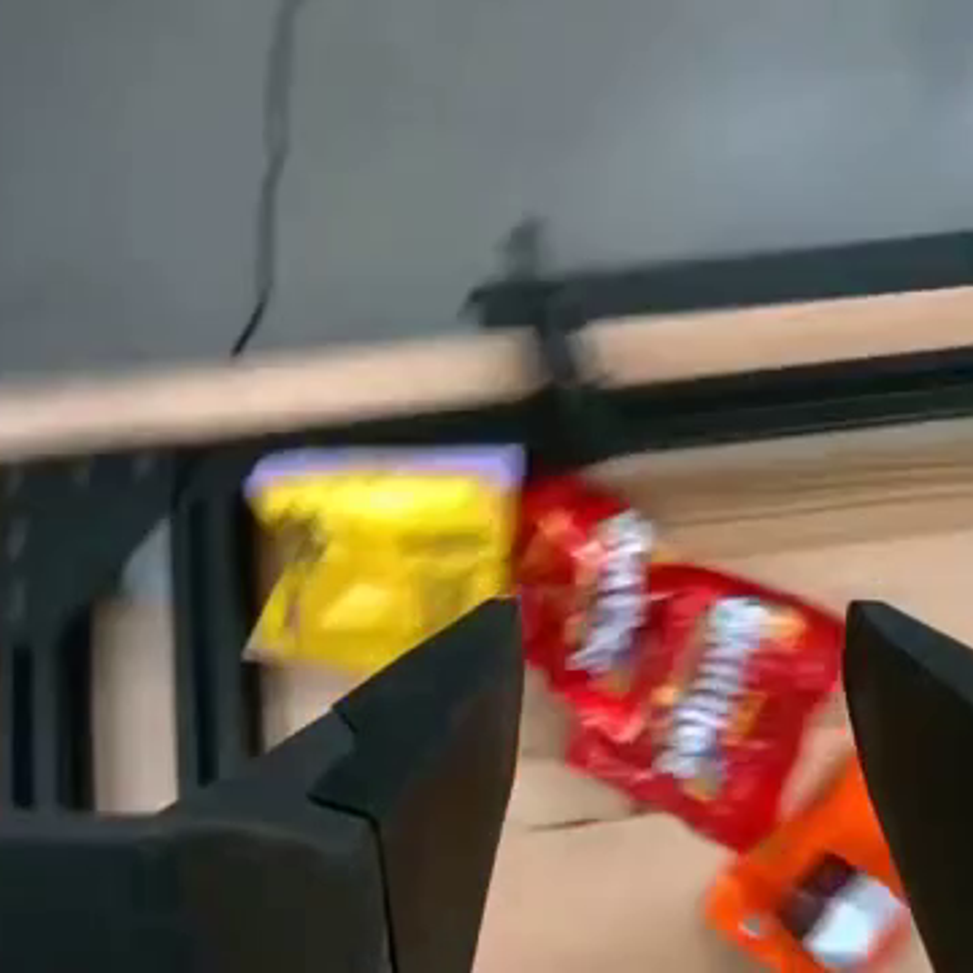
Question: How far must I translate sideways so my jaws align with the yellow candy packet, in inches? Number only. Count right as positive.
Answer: -3.1

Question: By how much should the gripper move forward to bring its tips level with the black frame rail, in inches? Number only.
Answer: 5.9

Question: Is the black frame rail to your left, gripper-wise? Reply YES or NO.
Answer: YES

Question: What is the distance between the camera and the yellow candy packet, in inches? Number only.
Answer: 10.3

